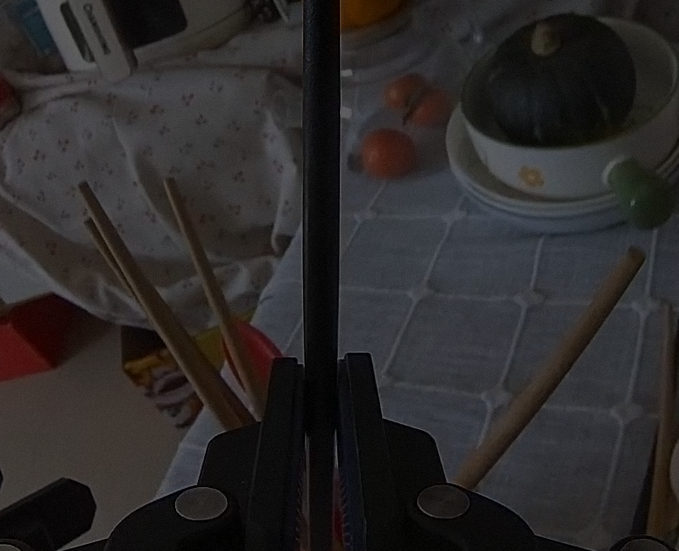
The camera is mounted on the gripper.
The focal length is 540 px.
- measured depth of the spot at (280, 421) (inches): 4.0
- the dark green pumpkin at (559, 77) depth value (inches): 14.1
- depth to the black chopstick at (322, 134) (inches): 4.2
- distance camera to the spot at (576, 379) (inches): 13.0
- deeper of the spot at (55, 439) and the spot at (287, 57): spot at (55, 439)
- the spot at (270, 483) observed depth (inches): 3.4
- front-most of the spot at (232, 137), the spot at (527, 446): spot at (527, 446)
